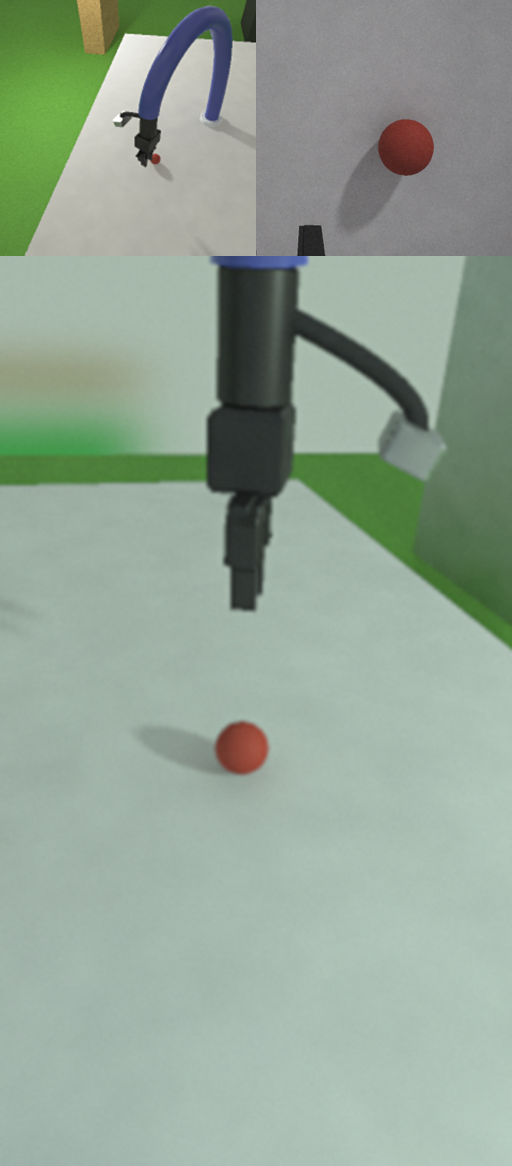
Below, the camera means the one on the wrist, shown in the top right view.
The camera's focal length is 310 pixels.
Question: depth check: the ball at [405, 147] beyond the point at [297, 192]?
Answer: No.

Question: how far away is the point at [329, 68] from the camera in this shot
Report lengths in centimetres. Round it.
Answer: Around 21 centimetres.

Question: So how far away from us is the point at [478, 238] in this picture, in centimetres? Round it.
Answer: Around 30 centimetres.

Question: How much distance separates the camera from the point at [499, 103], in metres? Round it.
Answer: Around 0.25 metres.

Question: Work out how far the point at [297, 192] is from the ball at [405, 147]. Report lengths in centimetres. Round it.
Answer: Around 10 centimetres.

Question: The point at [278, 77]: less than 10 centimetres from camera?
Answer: No.

